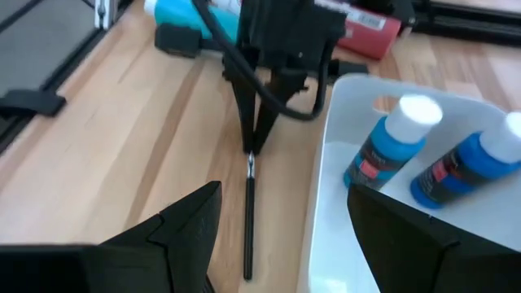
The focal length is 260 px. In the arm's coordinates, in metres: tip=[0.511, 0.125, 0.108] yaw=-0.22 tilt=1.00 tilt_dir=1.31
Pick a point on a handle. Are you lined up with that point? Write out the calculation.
Handle: at (248, 228)
Spot straight below the gripper: (263, 262)
Error right in the image: about -0.012 m
Error up in the image: about 0.026 m
Image right, in the arm's axes = (cos(yaw), sin(yaw)) = (cos(-0.22), sin(-0.22)) = (0.976, -0.218)
Image up, in the arm's axes = (-sin(yaw), cos(yaw)) = (0.218, 0.976)
Move = error right * image right + error up * image up = -0.012 * (0.976, -0.218) + 0.026 * (0.218, 0.976) = (-0.006, 0.028) m
New position = tip + move = (0.511, 0.125) + (-0.006, 0.028) = (0.505, 0.153) m
Length of the move = sqrt((-0.006)^2 + 0.028^2) = 0.029 m
Lined up (within 0.02 m)? 0.029 >= 0.02, so no
